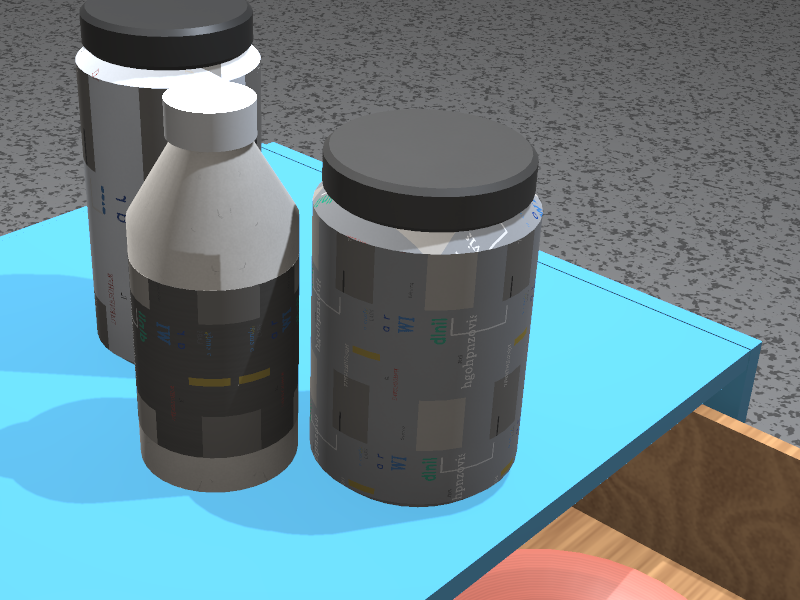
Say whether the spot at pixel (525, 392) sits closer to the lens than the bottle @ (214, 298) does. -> No
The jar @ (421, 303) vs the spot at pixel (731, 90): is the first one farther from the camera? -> No
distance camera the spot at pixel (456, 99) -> 251.3 cm
